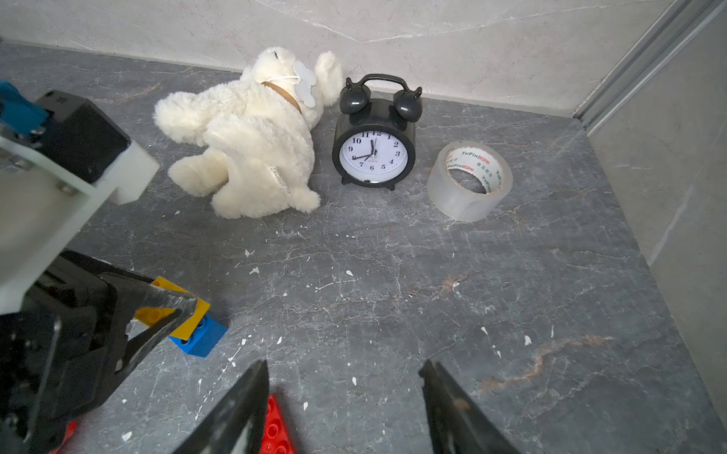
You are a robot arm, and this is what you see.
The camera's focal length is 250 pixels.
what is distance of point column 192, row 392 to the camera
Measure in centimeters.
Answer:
24.0
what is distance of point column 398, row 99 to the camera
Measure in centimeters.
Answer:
27.6
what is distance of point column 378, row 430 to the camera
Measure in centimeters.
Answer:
23.6
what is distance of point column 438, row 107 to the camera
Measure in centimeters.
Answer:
46.0
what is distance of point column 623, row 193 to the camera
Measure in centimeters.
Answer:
41.9
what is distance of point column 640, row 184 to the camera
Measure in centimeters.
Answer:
40.4
